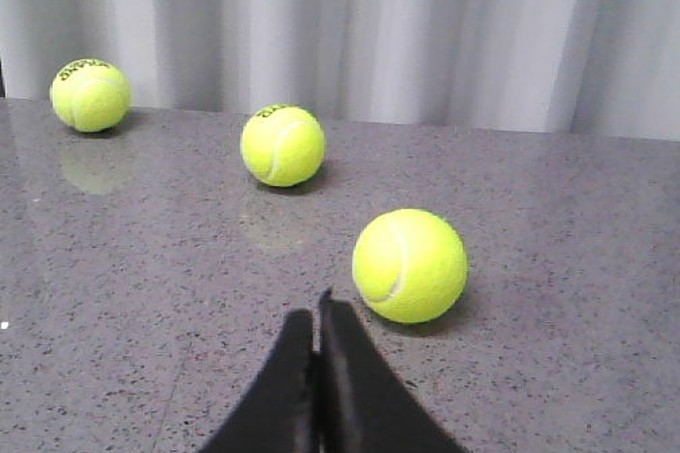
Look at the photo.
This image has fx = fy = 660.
Edge to edge, the tennis ball at [410, 263] spans 65 millimetres.
